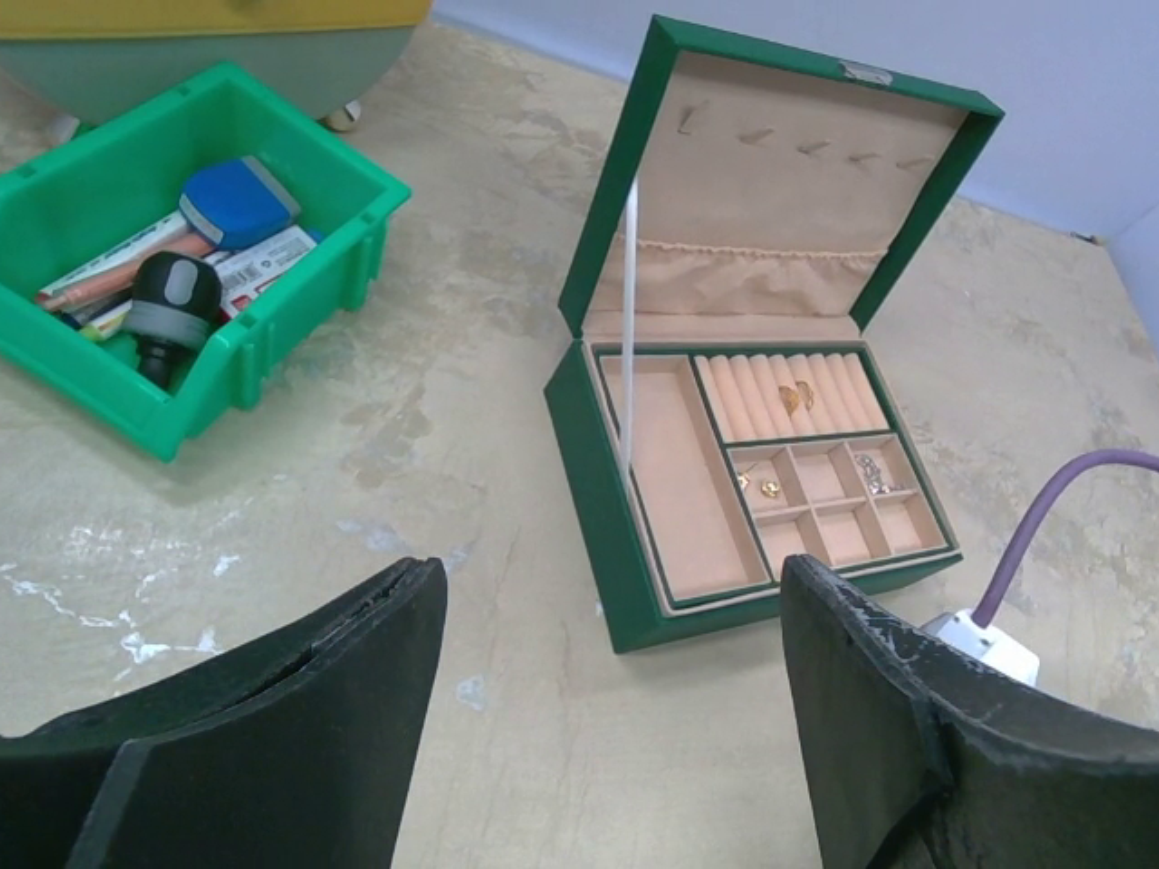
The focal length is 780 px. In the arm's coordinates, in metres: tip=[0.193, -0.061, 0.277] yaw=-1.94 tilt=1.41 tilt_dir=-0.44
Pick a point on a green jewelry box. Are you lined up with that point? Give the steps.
Green jewelry box: at (790, 154)
Where the gripper would land if lowered straight down: (397, 780)
Error right in the picture ≈ 0.135 m
Error up in the picture ≈ 0.306 m
Picture right, in the arm's axes = (cos(yaw), sin(yaw)) = (cos(-1.94), sin(-1.94)) = (-0.361, -0.933)
Picture up, in the arm's axes = (-sin(yaw), cos(yaw)) = (0.933, -0.361)
Move = error right · picture right + error up · picture up = 0.135 · (-0.361, -0.933) + 0.306 · (0.933, -0.361) = (0.237, -0.236) m
Goal = tip + move = (0.193, -0.061) + (0.237, -0.236) = (0.430, -0.297) m
Length of the move = √(0.237² + (-0.236)²) = 0.334 m
Lined up (within 0.02 m)? 0.334 ≥ 0.02, so no
